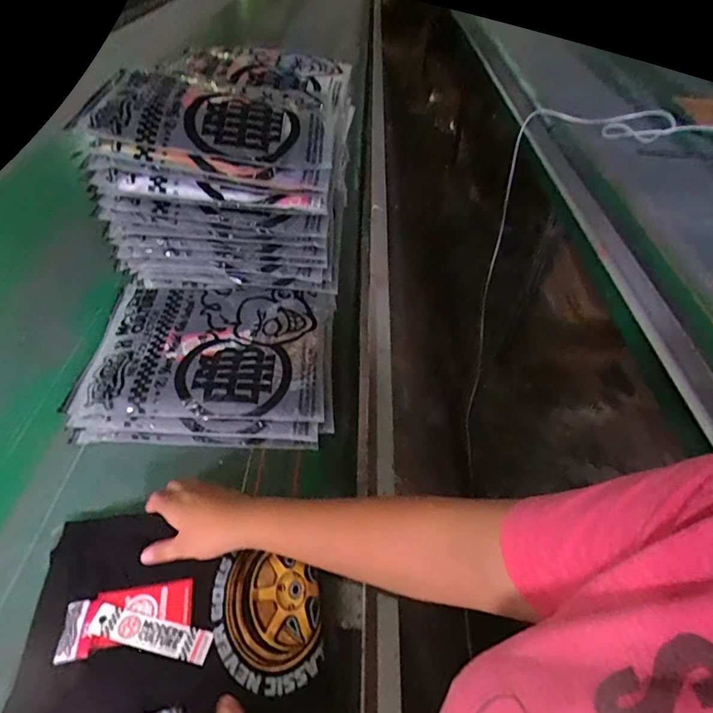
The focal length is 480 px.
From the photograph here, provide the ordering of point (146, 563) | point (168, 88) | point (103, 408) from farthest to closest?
point (168, 88) → point (103, 408) → point (146, 563)

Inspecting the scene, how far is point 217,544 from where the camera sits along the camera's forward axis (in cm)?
46.4

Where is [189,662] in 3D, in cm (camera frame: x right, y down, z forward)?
(-15.3, 28.0, 43.8)

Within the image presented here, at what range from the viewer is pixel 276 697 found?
1.401ft

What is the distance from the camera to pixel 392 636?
484 mm

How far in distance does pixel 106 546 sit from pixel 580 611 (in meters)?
0.47

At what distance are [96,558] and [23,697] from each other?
0.406 feet

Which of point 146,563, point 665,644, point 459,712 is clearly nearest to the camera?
point 665,644

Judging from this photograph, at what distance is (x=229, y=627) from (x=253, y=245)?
47.3cm

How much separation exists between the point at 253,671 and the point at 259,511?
14.0cm

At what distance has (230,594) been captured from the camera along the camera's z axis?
480 mm

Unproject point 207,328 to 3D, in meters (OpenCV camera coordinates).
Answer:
(-0.213, -0.040, 0.686)

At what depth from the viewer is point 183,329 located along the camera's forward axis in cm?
68.3

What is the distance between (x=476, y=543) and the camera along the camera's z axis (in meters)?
0.38

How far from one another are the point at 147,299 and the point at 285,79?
426 millimetres

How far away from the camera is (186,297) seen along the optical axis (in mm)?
724

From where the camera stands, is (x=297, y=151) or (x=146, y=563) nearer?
(x=146, y=563)

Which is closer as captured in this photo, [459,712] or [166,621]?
[459,712]

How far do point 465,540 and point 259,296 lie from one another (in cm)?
47.8

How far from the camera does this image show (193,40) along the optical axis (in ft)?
2.97

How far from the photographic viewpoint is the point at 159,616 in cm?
46.4

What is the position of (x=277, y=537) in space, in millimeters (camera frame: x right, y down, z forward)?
(-74, 168, 446)

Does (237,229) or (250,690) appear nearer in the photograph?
(250,690)
